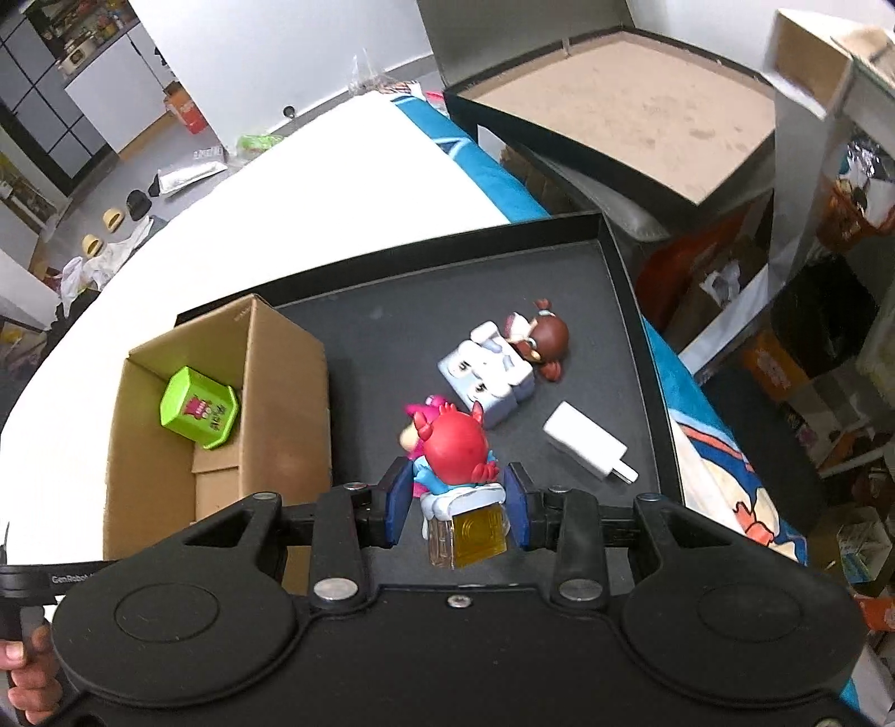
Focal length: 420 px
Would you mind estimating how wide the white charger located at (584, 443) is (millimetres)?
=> approximately 24 mm
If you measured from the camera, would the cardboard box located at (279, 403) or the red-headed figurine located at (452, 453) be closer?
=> the red-headed figurine
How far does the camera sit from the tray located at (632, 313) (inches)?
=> approximately 10.6 in
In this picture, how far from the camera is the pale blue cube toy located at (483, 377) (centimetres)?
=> approximately 25.4 cm
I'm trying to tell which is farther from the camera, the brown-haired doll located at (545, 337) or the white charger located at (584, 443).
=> the brown-haired doll
